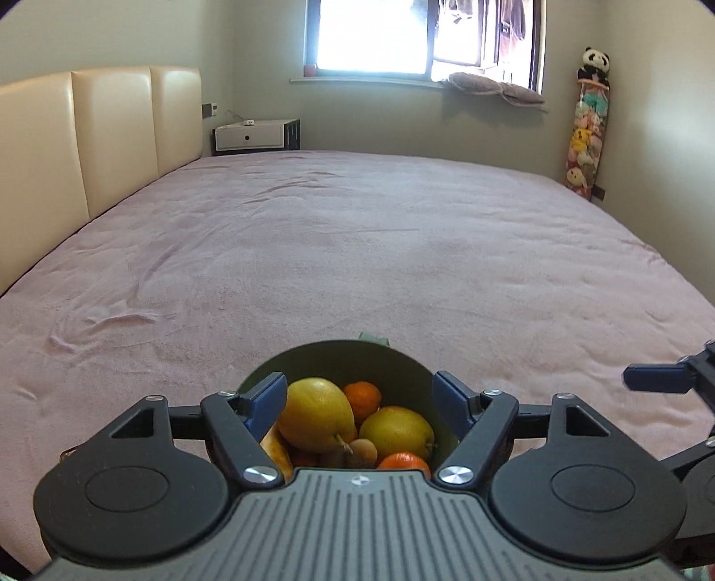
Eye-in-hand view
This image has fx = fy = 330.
Question: Work out how far the spot at [149, 352] is from the camera's viewpoint. Answer in mm.
Answer: 402 mm

Question: What is the depth value of the spot at [411, 420], in mm?
Answer: 285 mm

Question: Which of the spot at [74, 247] and the spot at [460, 288] is the camera farther from?
Answer: The spot at [74, 247]

Question: Find the distance between the spot at [449, 19] and the camera. Answer in mm.
Answer: 2300 mm

